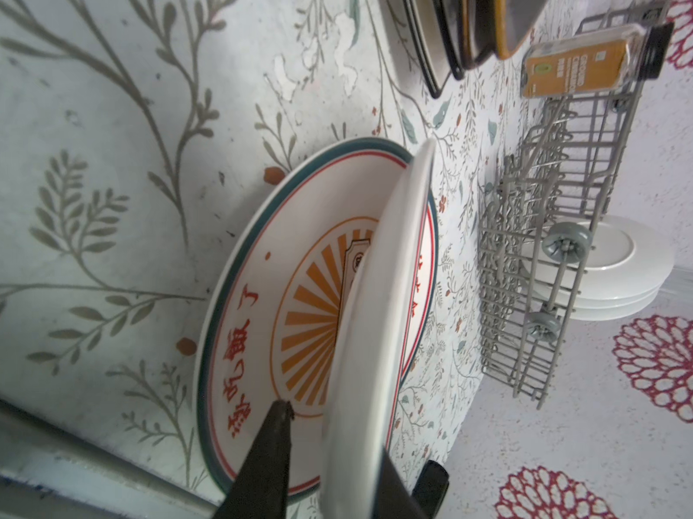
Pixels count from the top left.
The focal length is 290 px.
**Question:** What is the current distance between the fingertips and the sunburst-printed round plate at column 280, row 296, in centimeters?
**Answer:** 4.8

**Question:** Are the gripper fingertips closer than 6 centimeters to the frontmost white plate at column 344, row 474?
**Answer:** Yes

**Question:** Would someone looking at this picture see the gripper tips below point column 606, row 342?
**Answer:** Yes

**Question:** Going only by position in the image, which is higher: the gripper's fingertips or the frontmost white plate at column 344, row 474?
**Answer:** The gripper's fingertips

